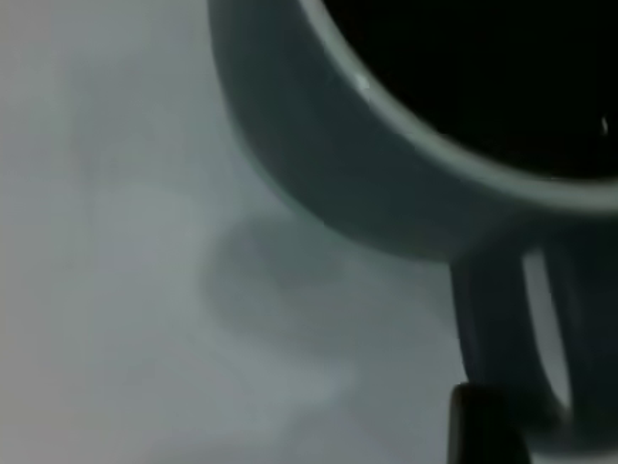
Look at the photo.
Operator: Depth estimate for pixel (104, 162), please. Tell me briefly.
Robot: The distance from the camera to pixel (104, 162) is 7.8 in.
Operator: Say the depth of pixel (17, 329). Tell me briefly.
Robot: The depth of pixel (17, 329) is 7.7 in.
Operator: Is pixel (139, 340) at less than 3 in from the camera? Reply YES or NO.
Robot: NO
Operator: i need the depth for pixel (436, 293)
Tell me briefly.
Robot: The distance from the camera to pixel (436, 293) is 8.1 in.
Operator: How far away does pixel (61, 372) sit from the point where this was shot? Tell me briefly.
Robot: Pixel (61, 372) sits 7.7 in from the camera.
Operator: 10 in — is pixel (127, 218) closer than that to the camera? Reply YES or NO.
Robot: YES
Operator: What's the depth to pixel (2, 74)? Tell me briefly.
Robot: Pixel (2, 74) is at a depth of 7.7 in.
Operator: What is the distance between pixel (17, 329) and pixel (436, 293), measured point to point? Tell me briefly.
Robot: A string stretched from pixel (17, 329) to pixel (436, 293) would measure 3.8 in.
